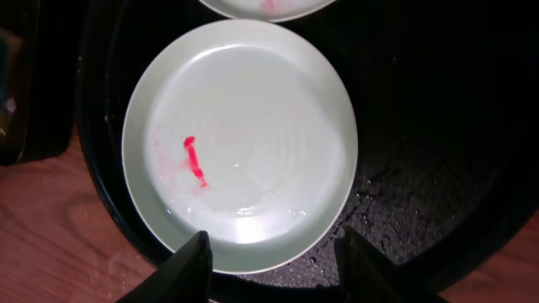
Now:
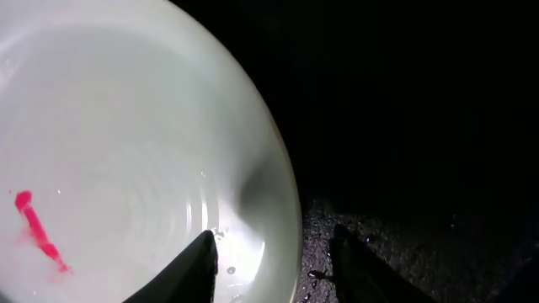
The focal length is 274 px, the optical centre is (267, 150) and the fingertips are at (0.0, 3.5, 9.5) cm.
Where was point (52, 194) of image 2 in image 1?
[206, 139]
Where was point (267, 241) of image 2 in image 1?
[335, 168]
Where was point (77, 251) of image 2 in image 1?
[215, 174]
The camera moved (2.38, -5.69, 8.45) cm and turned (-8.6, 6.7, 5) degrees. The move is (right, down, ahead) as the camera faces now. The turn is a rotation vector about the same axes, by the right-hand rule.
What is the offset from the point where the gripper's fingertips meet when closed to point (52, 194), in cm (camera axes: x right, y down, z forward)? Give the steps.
Match in image 1: (206, 139)
Lens distortion: small
Corrected for the turn = (206, 139) rotated by (8.6, -6.7, -5) degrees = (167, 103)
Shift in x = 167 - 52 = 115 px
Pixels from centre = 167 - 267 = -100 px
Depth = (focal length × move right - pixels from centre × move ahead) / shift = (274 × 2.38 - (-100) × 8.45) / 115 = (652.12 - (-845)) / 115 = 1497.12 / 115 = 13.0 cm
Right of the camera = (x - centre x) × depth / focal length = (52 - 267) × 13.0 / 274 = -10.2 cm
Down from the camera = (y - centre y) × depth / focal length = (194 - 150) × 13.0 / 274 = 2.1 cm
Offset = (right, down, depth) - fingertips = (-10.2, 2.1, 13.0) - (0.0, 3.5, 9.5) = (-10.2, -1.4, 3.5) cm
If I closed now, would that point be between the fingertips? no
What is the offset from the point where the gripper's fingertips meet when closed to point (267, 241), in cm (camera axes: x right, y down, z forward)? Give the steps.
Match in image 1: (335, 168)
Lens distortion: small
Corrected for the turn = (335, 168) rotated by (8.6, -6.7, -5) degrees = (301, 122)
Shift in y = 122 - 241 = -119 px
Pixels from centre = 122 - 150 = -28 px
Depth = (focal length × move down - pixels from centre × move ahead) / shift = (274 × (-5.69) - (-28) × 8.45) / (-119) = (-1559.06 - (-236.6)) / (-119) = -1322.46 / (-119) = 11.1 cm
Right of the camera = (x - centre x) × depth / focal length = (267 - 267) × 11.1 / 274 = 0.0 cm
Down from the camera = (y - centre y) × depth / focal length = (241 - 150) × 11.1 / 274 = 3.7 cm
Offset = (right, down, depth) - fingertips = (0.0, 3.7, 11.1) - (0.0, 3.5, 9.5) = (0.0, 0.2, 1.6) cm
If I closed now, would that point be between the fingertips? maybe
